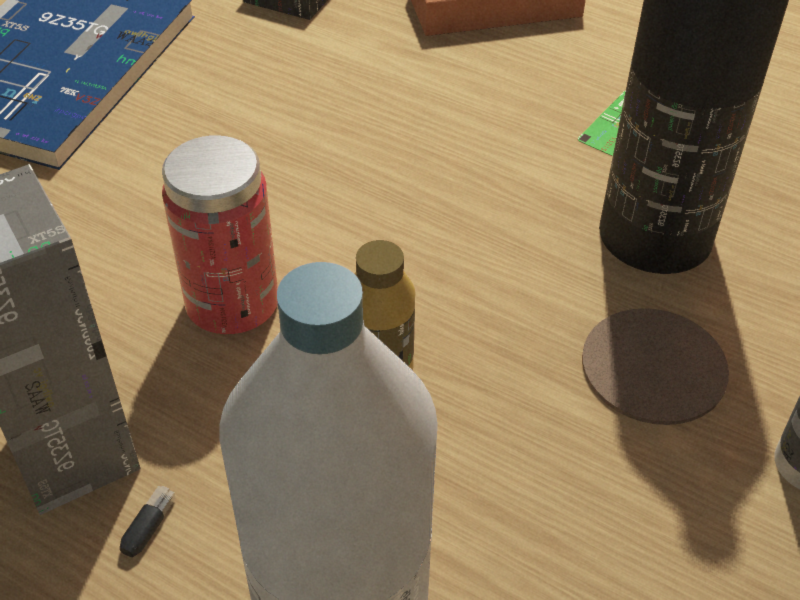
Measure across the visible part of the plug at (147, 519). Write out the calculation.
True size ≈ 4.8 cm
Opposite edges: (125, 554), (168, 488)
Apparent size = √((168 − 125)² + (554 − 488)²) = 79 px
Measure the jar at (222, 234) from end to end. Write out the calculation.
True size ≈ 14.0 cm
Opposite edges: (203, 136), (242, 331)
Apparent size = √((242 − 203)² + (331 − 136)²) = 199 px
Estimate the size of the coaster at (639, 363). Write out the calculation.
True size ≈ 9.9 cm
Opposite edges: (583, 352), (727, 381)
Apparent size = √((727 − 583)² + (381 − 352)²) = 147 px
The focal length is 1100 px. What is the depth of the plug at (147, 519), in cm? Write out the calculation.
Depth = focal length × true size ÷ apparent size = 1100 × 4.8 ÷ 79 = 66.8 cm
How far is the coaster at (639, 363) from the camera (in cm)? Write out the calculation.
Depth = focal length × true size ÷ apparent size = 1100 × 9.9 ÷ 147 = 74.1 cm
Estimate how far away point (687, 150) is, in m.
0.73
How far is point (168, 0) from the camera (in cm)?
102.8
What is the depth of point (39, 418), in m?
0.62
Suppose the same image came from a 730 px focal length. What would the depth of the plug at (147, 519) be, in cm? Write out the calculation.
Depth = focal length × true size ÷ apparent size = 730 × 4.8 ÷ 79 = 44.4 cm
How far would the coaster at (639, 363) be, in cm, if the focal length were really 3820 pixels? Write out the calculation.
Depth = focal length × true size ÷ apparent size = 3820 × 9.9 ÷ 147 = 257.3 cm
